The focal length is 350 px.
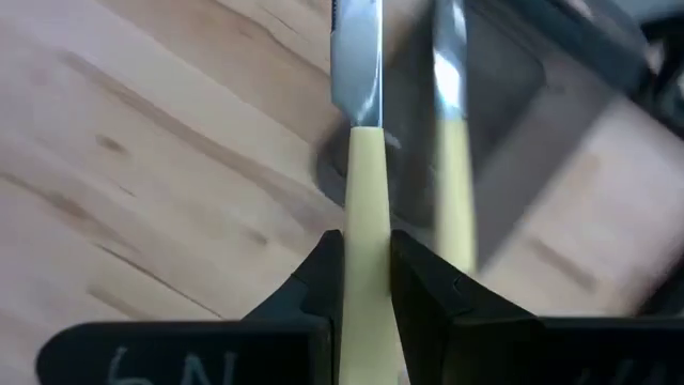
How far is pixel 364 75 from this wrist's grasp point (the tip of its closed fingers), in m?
0.059

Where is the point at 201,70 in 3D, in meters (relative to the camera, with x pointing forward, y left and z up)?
(0.284, 0.113, 0.098)

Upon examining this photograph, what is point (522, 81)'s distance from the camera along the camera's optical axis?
0.292 meters

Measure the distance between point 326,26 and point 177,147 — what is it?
0.160 m

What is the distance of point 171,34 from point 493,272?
346 millimetres

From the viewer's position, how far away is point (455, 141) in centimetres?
24.2

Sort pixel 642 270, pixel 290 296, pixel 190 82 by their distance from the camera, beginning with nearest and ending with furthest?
pixel 290 296 < pixel 190 82 < pixel 642 270

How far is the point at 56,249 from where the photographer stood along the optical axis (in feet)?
0.993

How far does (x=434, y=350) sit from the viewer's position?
0.221 feet

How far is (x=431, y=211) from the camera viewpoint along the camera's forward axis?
1.006 feet

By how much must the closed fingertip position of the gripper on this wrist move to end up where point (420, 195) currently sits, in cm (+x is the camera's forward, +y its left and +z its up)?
(19.5, -6.1, 1.3)

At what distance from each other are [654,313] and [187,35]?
19.07 inches

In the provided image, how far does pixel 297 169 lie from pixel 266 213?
47mm

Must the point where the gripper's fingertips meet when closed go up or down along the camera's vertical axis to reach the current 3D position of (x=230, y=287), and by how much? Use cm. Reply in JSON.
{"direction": "down", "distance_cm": 7.0}

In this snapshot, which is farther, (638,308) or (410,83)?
(638,308)

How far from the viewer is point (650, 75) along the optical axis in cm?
28.3

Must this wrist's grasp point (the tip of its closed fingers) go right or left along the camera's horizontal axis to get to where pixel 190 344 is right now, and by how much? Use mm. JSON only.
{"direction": "left", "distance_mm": 25}

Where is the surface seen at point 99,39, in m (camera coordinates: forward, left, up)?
(0.278, 0.194, 0.122)

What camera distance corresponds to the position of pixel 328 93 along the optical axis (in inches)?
11.39

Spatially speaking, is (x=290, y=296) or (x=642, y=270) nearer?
(x=290, y=296)

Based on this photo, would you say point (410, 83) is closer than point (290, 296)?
No

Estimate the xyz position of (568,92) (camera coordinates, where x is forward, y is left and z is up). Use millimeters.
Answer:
(294, -197, 83)

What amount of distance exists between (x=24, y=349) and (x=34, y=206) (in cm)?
13.6

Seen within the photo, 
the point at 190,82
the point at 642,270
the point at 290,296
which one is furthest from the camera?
the point at 642,270

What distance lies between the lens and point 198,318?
0.315 meters

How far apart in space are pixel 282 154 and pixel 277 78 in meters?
0.063

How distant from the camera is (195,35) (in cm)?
28.0
